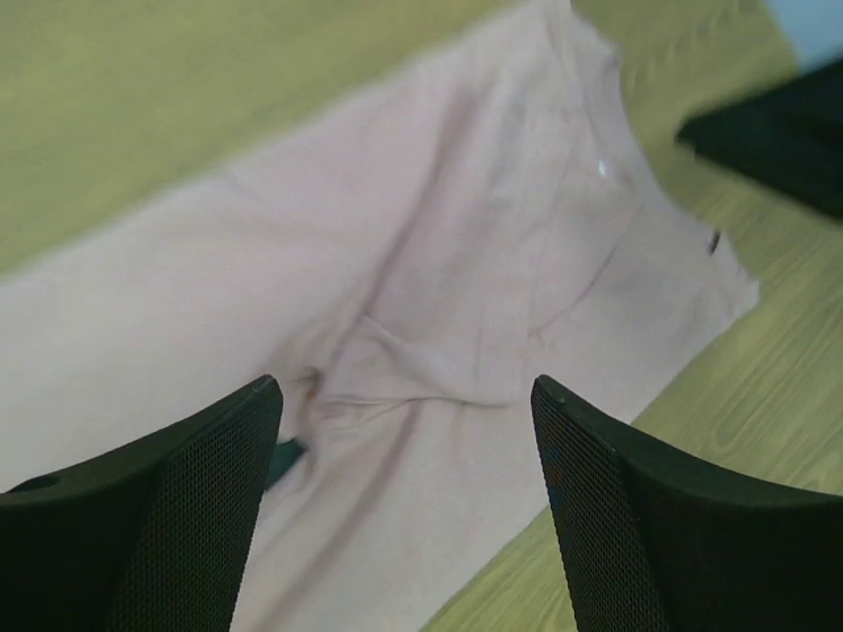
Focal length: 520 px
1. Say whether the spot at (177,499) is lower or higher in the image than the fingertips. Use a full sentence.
In the image, the spot at (177,499) appears lower than the fingertips.
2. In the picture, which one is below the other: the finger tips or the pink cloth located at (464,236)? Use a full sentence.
In the picture, the finger tips are below the pink cloth located at (464,236).
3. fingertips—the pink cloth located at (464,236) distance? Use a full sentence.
The pink cloth is located 14.9 cm from the end effector's fingertips.
